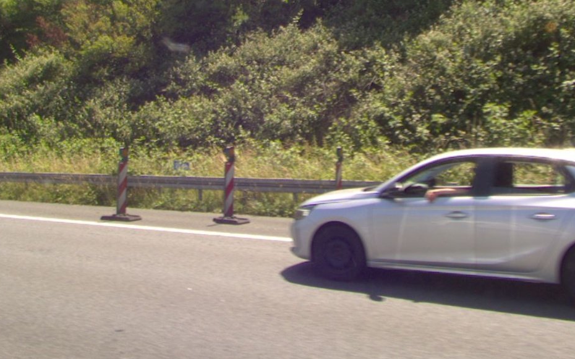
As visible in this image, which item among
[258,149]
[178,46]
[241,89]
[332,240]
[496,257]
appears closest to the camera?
[496,257]

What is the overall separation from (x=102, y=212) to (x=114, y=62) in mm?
12799

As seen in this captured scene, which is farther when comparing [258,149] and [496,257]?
[258,149]

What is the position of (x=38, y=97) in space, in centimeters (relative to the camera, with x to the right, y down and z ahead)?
(-1037, -325, 2437)

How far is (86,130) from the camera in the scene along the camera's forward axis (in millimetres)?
22083

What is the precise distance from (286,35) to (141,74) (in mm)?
6479

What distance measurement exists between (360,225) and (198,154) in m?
9.80

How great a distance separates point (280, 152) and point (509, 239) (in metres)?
10.3

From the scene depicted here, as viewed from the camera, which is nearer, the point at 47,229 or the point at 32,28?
the point at 47,229

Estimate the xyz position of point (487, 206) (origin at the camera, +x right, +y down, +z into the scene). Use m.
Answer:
(1.95, 0.24, 6.19)

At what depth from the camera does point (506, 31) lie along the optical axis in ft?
54.9

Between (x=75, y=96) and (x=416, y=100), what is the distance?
49.5ft

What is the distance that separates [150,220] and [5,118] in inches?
624

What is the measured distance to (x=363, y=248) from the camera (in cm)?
678

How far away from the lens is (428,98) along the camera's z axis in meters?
16.2

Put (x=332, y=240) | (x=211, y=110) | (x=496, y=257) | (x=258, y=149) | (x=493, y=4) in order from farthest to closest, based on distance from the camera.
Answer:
(x=211, y=110)
(x=258, y=149)
(x=493, y=4)
(x=332, y=240)
(x=496, y=257)

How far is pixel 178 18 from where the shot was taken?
84.4 feet

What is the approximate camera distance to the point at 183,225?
1198 cm

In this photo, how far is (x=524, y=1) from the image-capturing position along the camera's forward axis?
1600 centimetres

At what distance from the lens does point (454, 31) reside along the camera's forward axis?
17931mm

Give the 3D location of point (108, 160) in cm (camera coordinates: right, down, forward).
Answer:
(-573, -58, 1899)

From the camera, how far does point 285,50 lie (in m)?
21.6

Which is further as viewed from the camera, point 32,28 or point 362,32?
point 32,28
